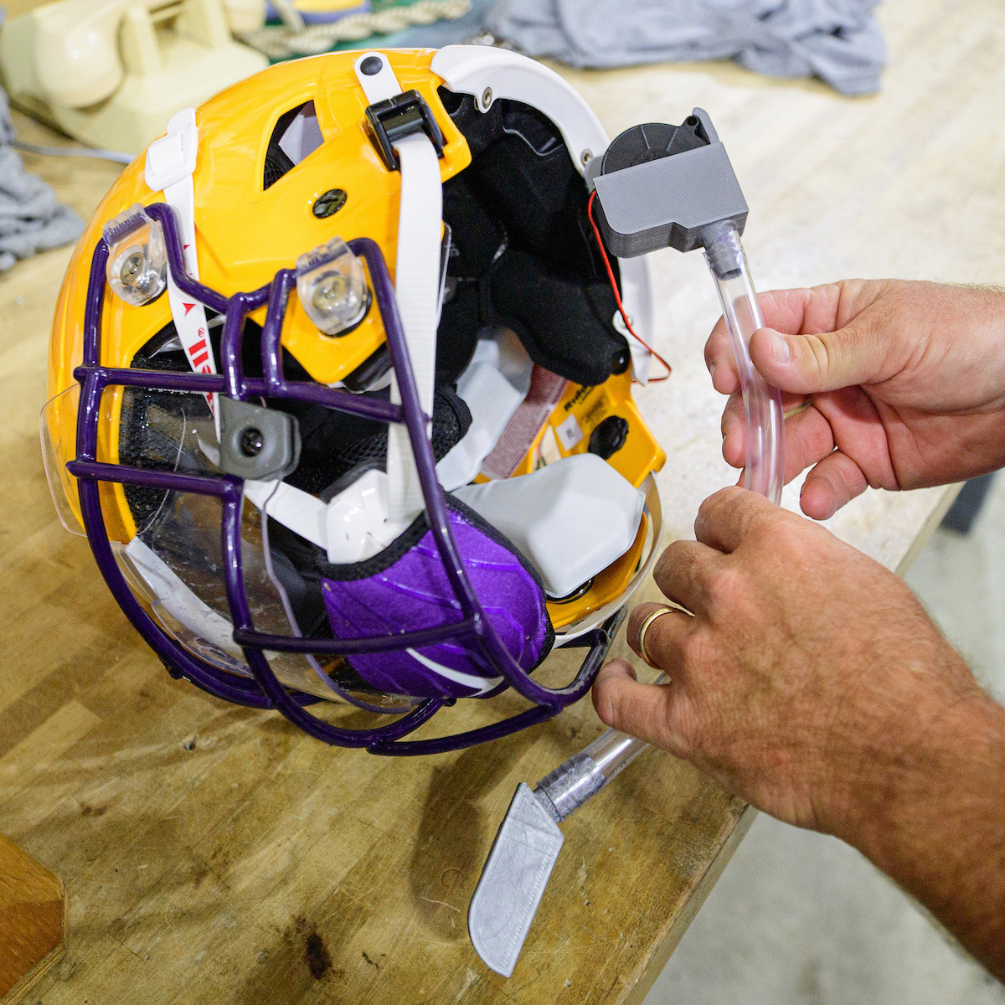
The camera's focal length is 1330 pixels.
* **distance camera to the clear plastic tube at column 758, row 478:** 610 millimeters.
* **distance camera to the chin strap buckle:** 569 millimeters.
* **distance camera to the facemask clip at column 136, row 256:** 557 millimeters.
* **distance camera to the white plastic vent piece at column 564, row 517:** 624 millimeters.
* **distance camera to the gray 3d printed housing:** 589 millimeters.
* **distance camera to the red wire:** 684 millimeters.
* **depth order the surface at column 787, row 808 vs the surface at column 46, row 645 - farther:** The surface at column 46, row 645.
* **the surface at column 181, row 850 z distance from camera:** 608 millimeters.
